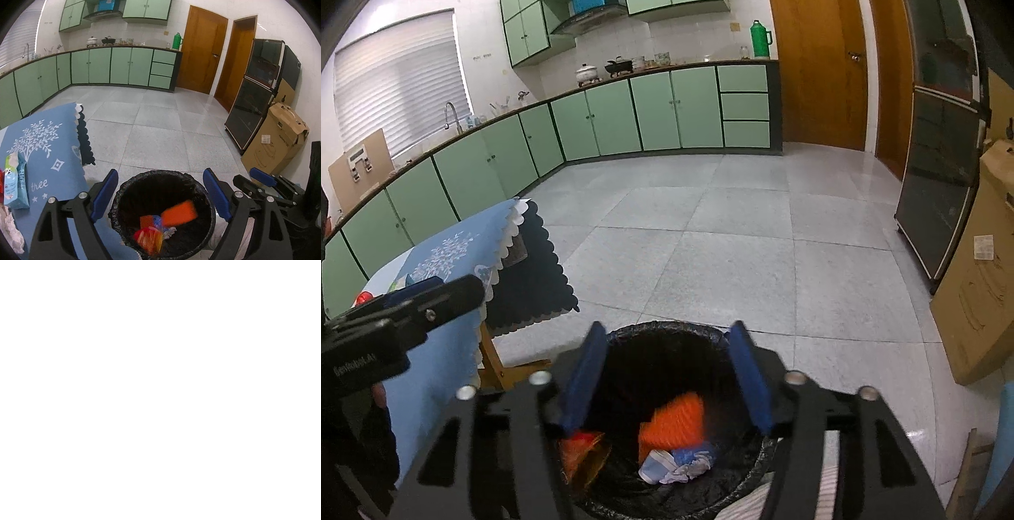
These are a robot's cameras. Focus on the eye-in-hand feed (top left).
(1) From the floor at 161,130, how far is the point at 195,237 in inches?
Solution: Approximately 37.7 inches.
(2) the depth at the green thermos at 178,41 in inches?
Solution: Somewhere near 61.8 inches.
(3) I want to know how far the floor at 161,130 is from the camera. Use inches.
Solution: I'd say 45.8 inches.
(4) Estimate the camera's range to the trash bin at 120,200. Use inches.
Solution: 13.4 inches from the camera.
